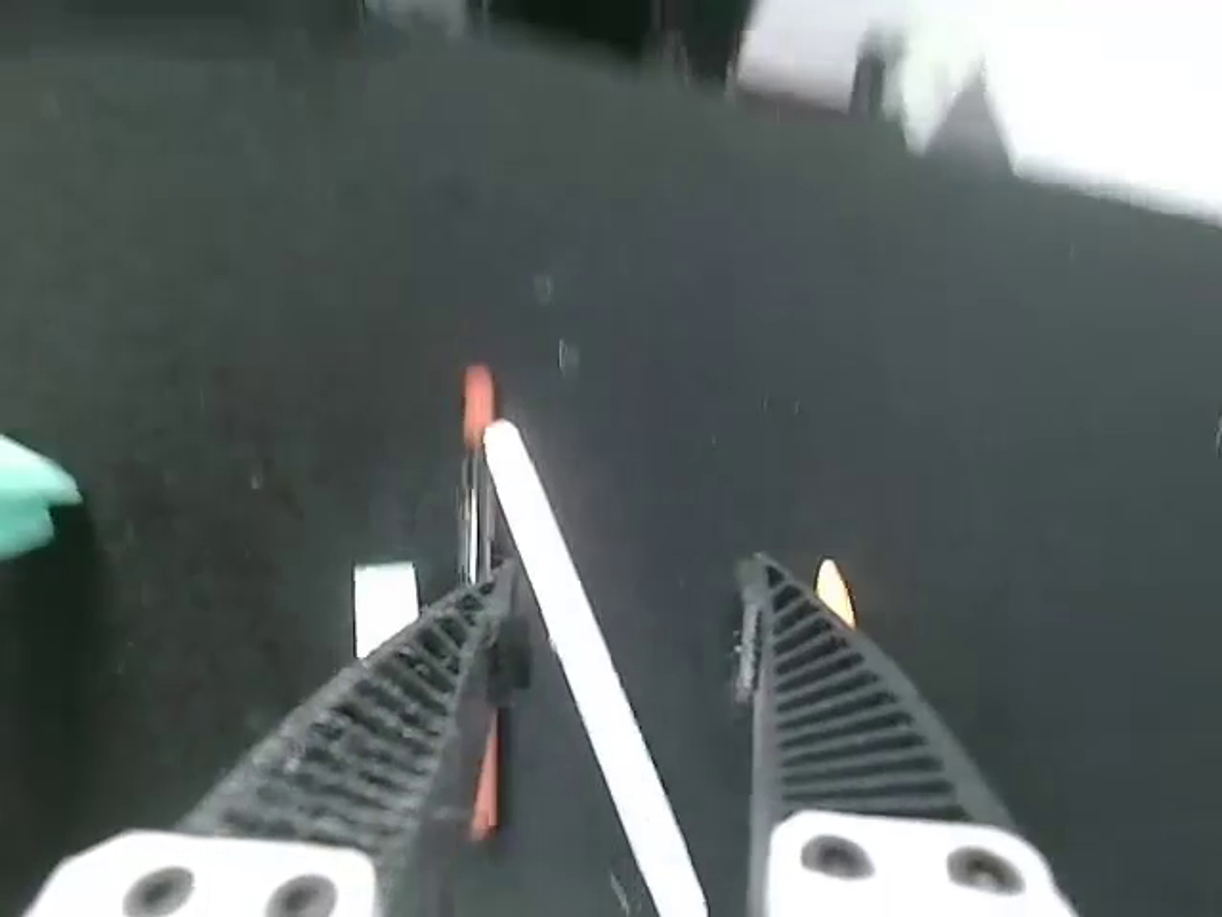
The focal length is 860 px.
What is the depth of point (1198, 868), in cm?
23.1
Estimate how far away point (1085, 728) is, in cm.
24.7
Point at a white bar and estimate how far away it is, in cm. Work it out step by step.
Position in the image: (655, 839)
Edges: (568, 681), (611, 664)
Size in the image = sqrt((611 - 568)^2 + (681 - 664)^2) = 46 px
Physical size ≈ 1.2 cm
Distance from the camera = focal length * physical size / size in the image = 860 * 1.2 / 46 = 22.4 cm
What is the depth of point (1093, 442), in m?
0.301
